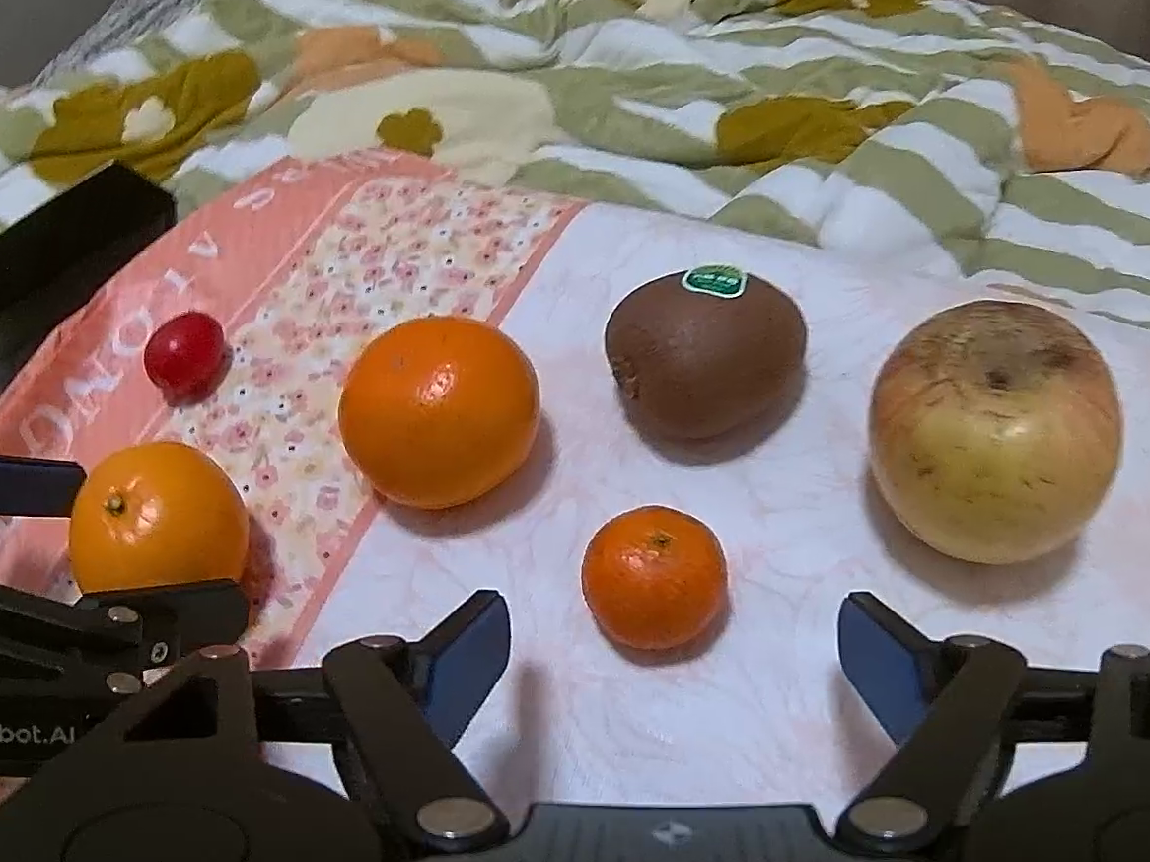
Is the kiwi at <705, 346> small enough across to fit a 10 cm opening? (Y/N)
Y
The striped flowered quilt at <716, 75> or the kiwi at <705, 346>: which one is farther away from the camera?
striped flowered quilt
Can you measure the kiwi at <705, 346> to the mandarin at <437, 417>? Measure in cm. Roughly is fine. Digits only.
8
